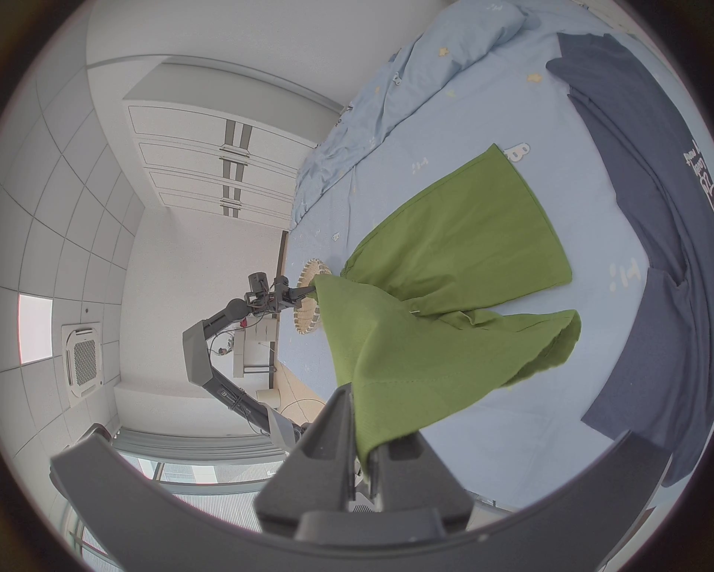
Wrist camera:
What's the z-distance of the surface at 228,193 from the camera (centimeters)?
165.9 cm.
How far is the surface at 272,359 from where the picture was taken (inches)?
132.1 in, roughly.
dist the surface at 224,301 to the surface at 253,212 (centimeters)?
About 169.7 cm.
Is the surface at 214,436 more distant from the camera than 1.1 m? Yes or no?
Yes
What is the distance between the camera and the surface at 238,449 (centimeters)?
Looks like 247.3 cm.
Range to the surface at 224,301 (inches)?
Approximately 112.2 in.
